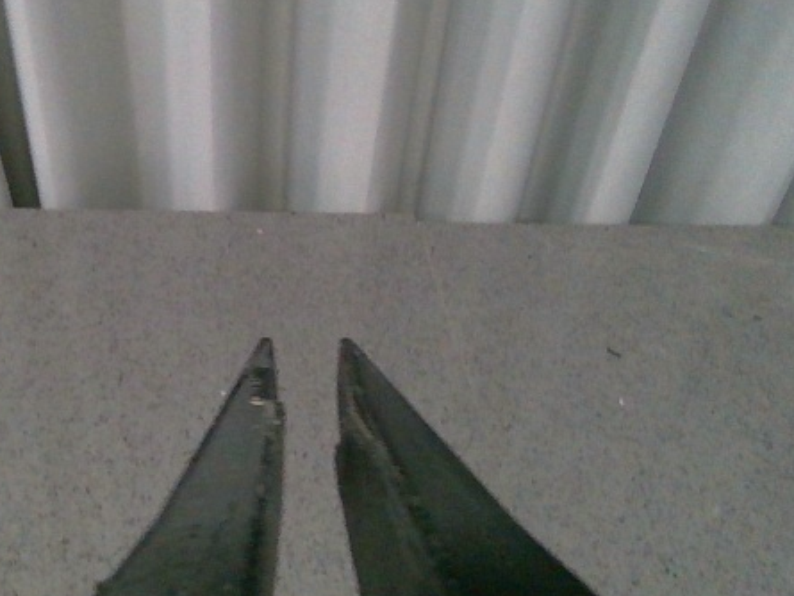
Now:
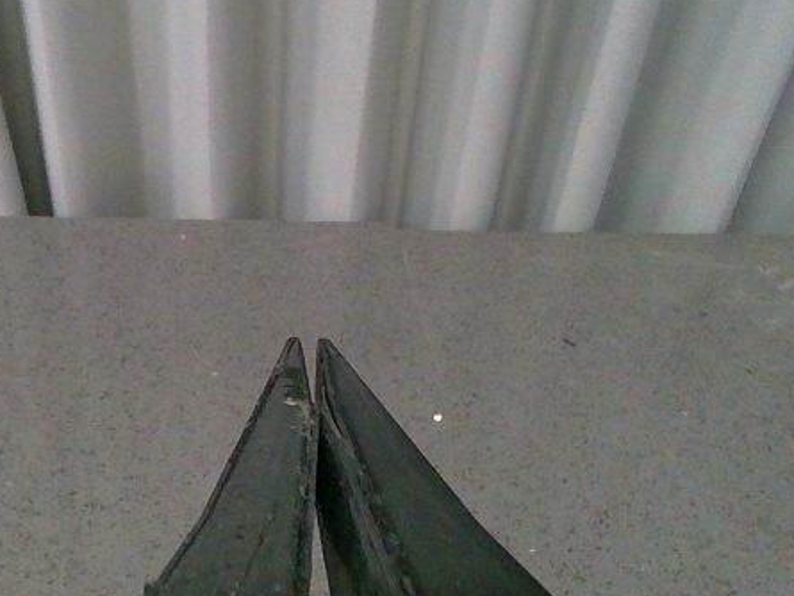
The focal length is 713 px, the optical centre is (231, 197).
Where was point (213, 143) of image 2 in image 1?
[215, 129]
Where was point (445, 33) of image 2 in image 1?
[473, 6]
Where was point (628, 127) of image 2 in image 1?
[670, 110]
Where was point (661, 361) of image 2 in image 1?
[716, 374]
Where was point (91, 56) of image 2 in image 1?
[80, 32]
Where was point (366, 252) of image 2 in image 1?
[384, 249]
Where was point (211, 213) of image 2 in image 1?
[213, 204]
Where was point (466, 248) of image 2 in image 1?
[493, 244]
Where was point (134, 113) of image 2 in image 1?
[128, 95]
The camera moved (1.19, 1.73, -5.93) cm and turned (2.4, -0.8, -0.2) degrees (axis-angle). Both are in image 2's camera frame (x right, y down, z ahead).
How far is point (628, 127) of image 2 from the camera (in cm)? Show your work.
In image 1: (670, 110)
Lens distortion: small
Without the rotation = (670, 110) rotated by (-2.4, 0.8, 0.2) degrees = (682, 141)
Disparity in x = 682 - 628 = 54 px
Pixels from centre = 682 - 231 = 451 px
Depth = (focal length * move right - pixels from centre * move ahead) / disparity = (713 * 1.19 - 451 * (-5.93)) / 54 = (848.47 - (-2674.43)) / 54 = 3522.9 / 54 = 65.2 cm
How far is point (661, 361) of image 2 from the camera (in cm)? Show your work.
In image 1: (716, 374)
Lens distortion: small
Without the rotation = (716, 374) rotated by (-2.4, 0.8, 0.2) degrees = (736, 410)
Disparity in x = 736 - 661 = 75 px
Pixels from centre = 736 - 231 = 505 px
Depth = (focal length * move right - pixels from centre * move ahead) / disparity = (713 * 1.19 - 505 * (-5.93)) / 75 = (848.47 - (-2994.65)) / 75 = 3843.12 / 75 = 51.2 cm
